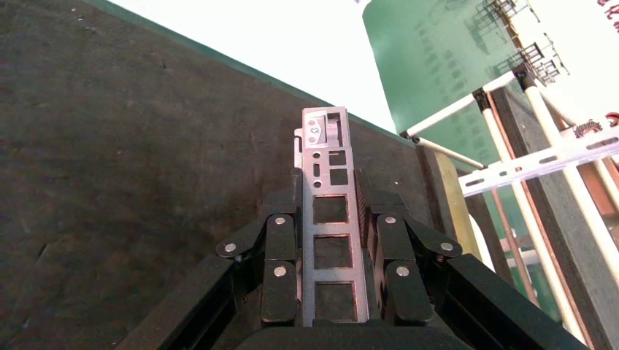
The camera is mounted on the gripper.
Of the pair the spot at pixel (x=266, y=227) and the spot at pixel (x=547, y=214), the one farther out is the spot at pixel (x=547, y=214).
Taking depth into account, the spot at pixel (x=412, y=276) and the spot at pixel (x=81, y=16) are 201 millimetres apart.
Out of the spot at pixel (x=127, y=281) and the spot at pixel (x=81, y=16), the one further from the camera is the spot at pixel (x=81, y=16).
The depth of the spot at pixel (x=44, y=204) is 125 millimetres.
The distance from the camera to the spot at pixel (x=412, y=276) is 94 millimetres.
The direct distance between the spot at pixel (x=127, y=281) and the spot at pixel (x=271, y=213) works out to 69 millimetres.
